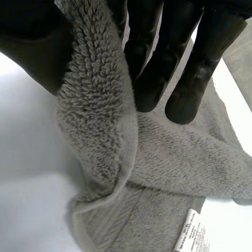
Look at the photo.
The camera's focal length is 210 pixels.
### what is distance of point (221, 71) to the camera
Tell me briefly.
Maybe 0.544 metres.

### Compare the depth of point (239, 91) and point (217, 91). Which is farther? Answer in a sentence.
It's point (239, 91).

### So how far away from us is point (247, 47) in this picture? Answer in a sentence.
Point (247, 47) sits about 0.553 metres away.

### what is distance of point (223, 75) to the camera
Tell me briefly.
Estimated at 0.539 metres.

